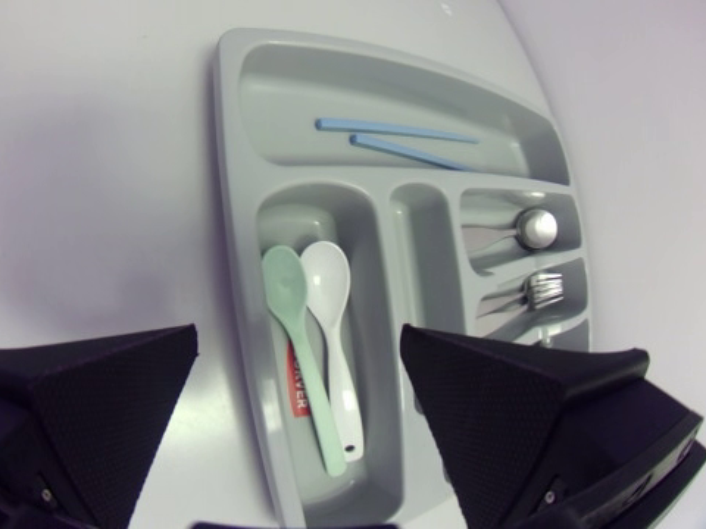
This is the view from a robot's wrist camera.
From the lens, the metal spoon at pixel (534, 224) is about 30.6 cm away.
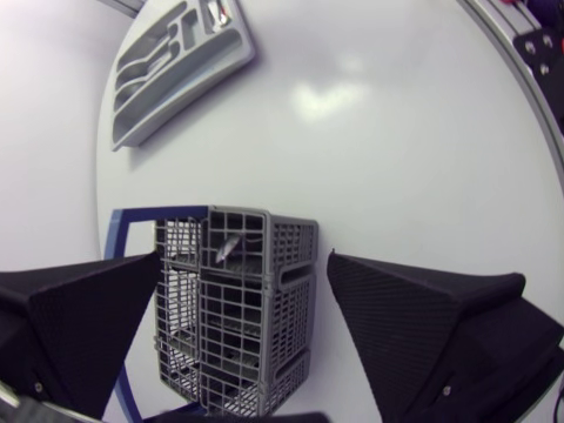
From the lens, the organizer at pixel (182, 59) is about 38.7 cm away.
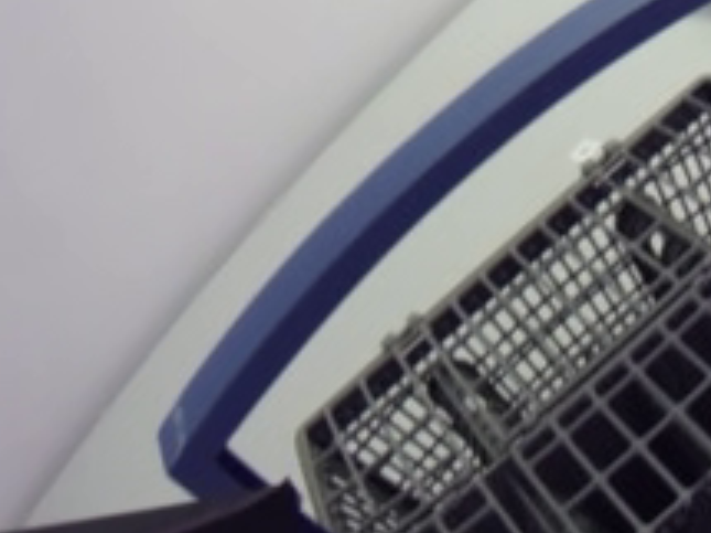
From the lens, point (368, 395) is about 27.3 cm away.
